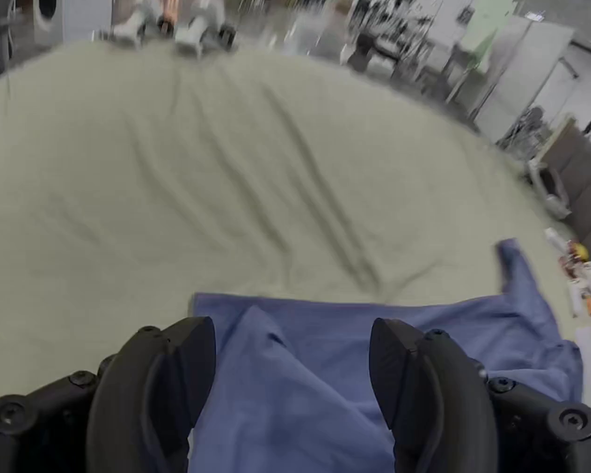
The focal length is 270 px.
<question>How far does the point at [161, 99] lie from the point of view of this shot?</question>
<answer>About 1.3 ft</answer>
<question>How far does the point at [513, 78] lie from the point of view of this shot?</question>
<answer>About 6.7 ft</answer>
<question>How far does the point at [478, 44] lie from the point of view of this shot?</question>
<answer>About 8.0 ft</answer>
<question>How far does the point at [232, 7] lie from the point of view of this shot?</question>
<answer>About 11.6 ft</answer>
<question>How far does the point at [510, 244] lie from the point of view of this shot?</question>
<answer>About 1.5 ft</answer>
